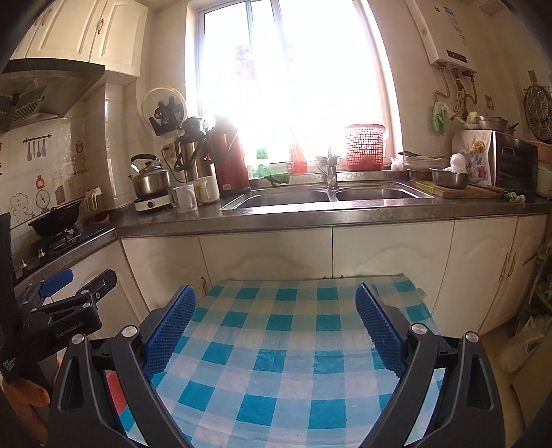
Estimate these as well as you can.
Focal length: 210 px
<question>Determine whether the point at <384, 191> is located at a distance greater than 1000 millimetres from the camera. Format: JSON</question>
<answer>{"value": false}</answer>
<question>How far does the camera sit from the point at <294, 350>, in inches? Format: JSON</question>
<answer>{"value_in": 14.6}</answer>
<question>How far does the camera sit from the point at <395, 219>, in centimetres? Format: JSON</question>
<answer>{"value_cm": 50.3}</answer>
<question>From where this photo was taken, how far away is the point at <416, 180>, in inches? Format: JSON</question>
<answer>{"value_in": 31.6}</answer>
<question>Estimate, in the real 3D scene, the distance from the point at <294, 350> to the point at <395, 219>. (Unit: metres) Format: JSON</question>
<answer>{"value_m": 0.409}</answer>
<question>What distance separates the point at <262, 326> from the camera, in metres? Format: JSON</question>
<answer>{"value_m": 0.450}</answer>
